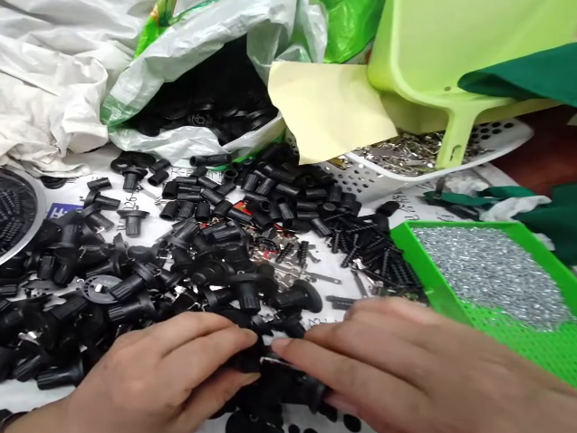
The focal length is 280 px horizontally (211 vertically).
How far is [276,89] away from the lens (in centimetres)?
28.4

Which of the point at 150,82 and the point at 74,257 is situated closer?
the point at 74,257

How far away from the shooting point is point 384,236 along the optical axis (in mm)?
412

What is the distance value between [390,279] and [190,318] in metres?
0.266

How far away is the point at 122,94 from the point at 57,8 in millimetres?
187

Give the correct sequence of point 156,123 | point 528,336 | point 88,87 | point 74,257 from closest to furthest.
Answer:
point 74,257, point 88,87, point 156,123, point 528,336

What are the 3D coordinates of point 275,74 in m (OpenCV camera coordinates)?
(-0.013, -0.182, 0.278)

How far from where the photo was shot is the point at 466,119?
1.498 ft

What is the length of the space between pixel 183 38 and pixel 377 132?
0.970ft

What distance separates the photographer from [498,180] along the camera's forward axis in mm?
549

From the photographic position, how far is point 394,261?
1.277ft

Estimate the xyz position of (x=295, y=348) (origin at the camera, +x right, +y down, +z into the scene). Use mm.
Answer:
(0, 90, 163)

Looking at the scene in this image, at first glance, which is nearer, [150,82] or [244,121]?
[150,82]

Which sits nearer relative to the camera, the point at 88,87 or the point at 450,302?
the point at 88,87

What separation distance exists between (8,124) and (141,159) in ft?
0.573

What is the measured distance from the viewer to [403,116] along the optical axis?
0.503 meters

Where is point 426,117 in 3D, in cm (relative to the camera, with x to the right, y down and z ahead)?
(19.5, -20.8, 54.4)

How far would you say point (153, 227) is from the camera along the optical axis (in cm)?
31.4

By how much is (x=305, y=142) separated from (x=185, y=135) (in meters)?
0.171

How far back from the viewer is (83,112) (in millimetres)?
237

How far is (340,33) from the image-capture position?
1.199ft

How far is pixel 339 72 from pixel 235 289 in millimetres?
376

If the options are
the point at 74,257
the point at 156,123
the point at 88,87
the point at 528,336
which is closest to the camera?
the point at 74,257
